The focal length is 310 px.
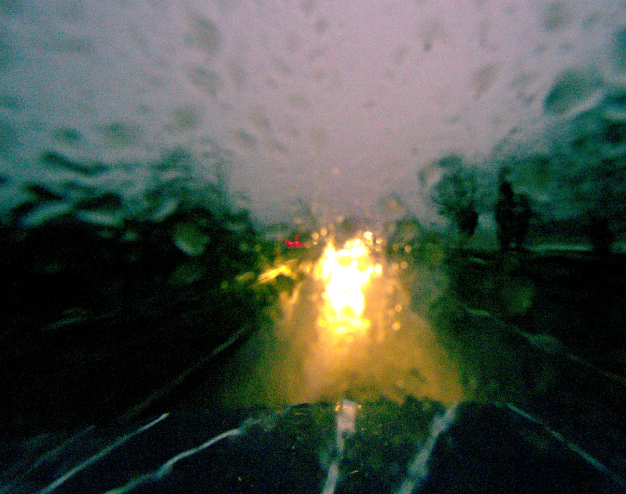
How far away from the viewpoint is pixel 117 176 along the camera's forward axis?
28.1 m

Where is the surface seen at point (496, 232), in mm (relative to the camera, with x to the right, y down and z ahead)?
(20671, -1618, 32720)

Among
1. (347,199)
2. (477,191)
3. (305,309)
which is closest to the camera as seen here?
(305,309)

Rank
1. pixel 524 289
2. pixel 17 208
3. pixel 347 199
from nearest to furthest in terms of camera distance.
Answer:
pixel 524 289 → pixel 17 208 → pixel 347 199

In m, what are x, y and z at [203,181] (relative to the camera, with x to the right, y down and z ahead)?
(-3.98, -2.41, 12.12)

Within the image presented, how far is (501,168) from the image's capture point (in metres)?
34.7

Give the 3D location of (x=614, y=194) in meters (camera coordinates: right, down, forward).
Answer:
(11.96, -2.09, 10.93)

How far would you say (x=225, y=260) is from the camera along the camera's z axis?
24.7 meters

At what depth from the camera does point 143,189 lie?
33.3 metres

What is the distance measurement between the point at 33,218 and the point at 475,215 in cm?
4650

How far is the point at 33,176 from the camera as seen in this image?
25.0 meters

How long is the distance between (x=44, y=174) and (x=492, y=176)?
43616mm

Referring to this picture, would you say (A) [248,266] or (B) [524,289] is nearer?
(B) [524,289]

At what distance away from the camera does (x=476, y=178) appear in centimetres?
3713

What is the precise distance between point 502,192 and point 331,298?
3346 cm

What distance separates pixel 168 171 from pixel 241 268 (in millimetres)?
13789

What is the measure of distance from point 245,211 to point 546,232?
1609 inches

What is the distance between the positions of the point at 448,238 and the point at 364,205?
3044 centimetres

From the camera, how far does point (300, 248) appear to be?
218 feet

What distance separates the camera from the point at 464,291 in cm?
903

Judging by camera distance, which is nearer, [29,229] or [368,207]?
[29,229]

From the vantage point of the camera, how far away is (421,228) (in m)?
63.1

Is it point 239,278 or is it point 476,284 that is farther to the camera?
point 239,278
